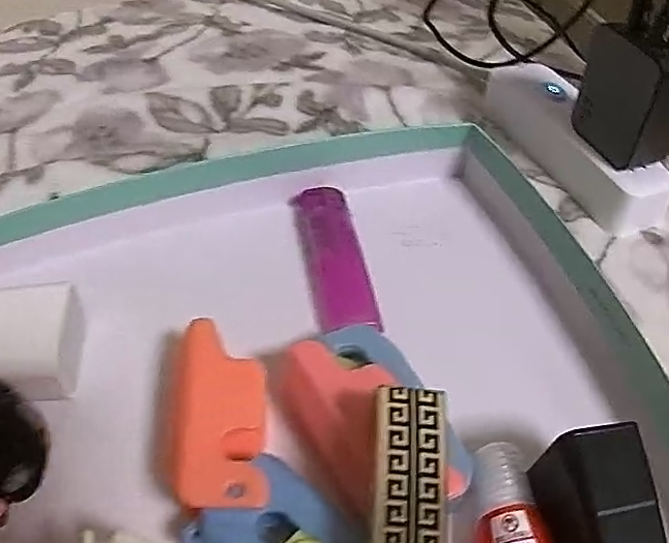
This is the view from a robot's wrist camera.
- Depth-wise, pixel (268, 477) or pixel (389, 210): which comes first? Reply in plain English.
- Checking pixel (268, 477) against pixel (389, 210), the one with less depth is pixel (268, 477).
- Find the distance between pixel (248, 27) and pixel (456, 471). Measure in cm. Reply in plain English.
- The distance of pixel (248, 27) from pixel (456, 471) is about 35.1 centimeters.
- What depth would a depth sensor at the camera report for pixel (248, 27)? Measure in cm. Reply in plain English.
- The z-distance from the camera to pixel (248, 27) is 43.1 centimeters.
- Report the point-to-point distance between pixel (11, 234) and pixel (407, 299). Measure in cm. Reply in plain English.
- Measured in 3D, the distance from pixel (11, 234) to pixel (407, 299) is 16.7 centimeters.
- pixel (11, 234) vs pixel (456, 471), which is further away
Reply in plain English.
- Of pixel (11, 234) and pixel (456, 471), the more distant from the viewpoint is pixel (11, 234).
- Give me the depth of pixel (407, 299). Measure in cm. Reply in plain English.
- The distance from the camera to pixel (407, 299) comes out to 25.8 centimeters.
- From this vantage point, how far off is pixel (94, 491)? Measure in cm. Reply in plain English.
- The depth of pixel (94, 491) is 18.9 centimeters.
